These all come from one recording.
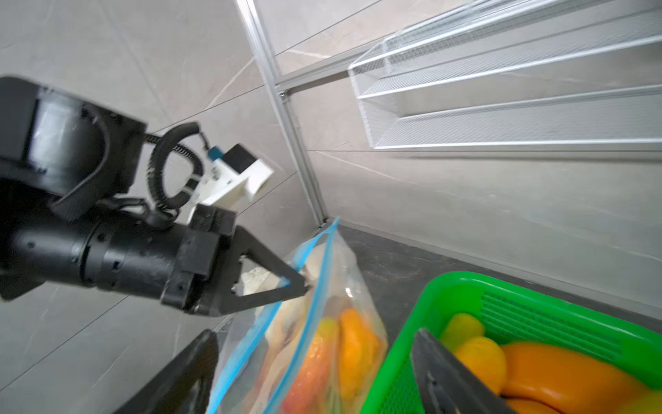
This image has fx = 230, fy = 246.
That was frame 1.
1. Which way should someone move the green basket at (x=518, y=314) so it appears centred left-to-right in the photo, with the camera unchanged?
left
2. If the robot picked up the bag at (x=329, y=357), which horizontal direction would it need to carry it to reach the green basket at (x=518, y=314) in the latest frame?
right
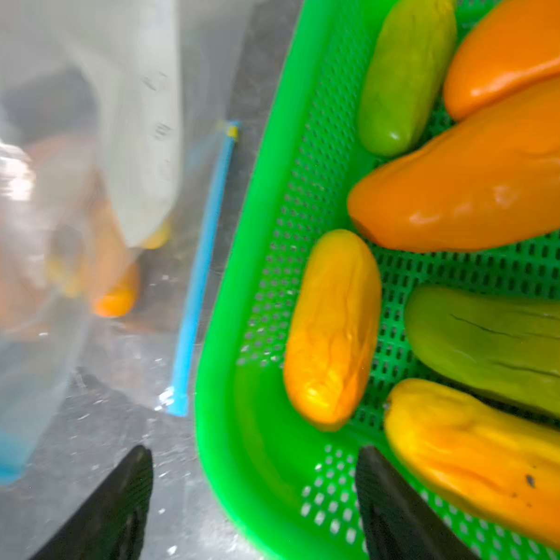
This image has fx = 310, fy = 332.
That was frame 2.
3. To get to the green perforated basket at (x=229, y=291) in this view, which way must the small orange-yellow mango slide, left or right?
left
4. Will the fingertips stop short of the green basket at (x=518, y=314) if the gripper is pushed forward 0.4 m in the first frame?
nope
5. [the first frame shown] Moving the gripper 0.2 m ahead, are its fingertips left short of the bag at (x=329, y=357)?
nope
